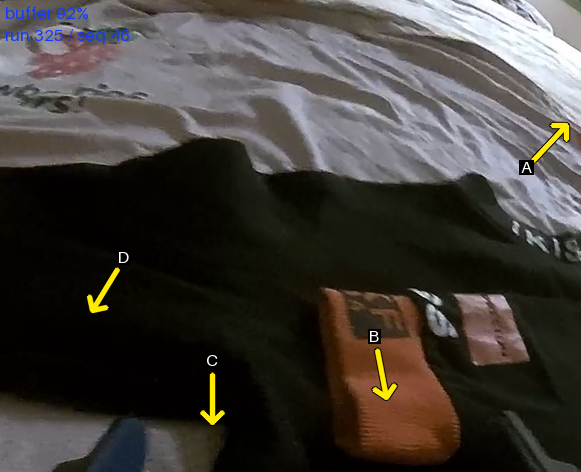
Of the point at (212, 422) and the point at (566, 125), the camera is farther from the point at (566, 125).
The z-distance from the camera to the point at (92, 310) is 172 mm.
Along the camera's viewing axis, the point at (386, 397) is 169 mm out.
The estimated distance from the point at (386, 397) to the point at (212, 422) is 71 mm.
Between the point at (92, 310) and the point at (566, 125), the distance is 581 mm.
